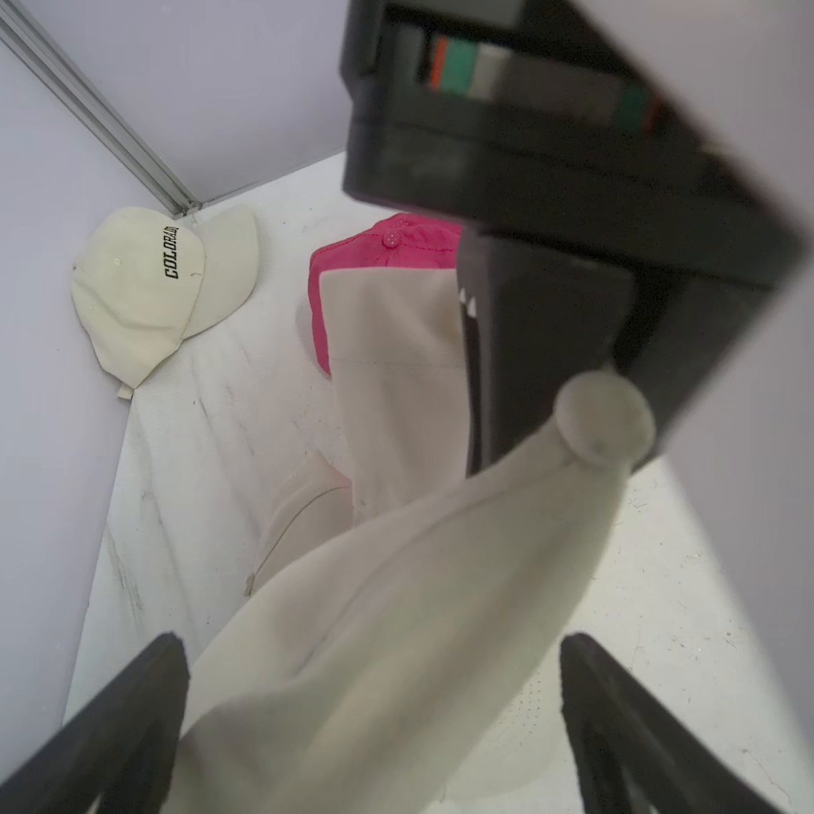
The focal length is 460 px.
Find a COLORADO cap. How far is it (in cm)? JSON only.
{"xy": [146, 290], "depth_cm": 53.8}
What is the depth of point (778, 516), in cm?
28.2
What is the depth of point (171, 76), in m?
0.576
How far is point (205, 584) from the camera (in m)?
0.422
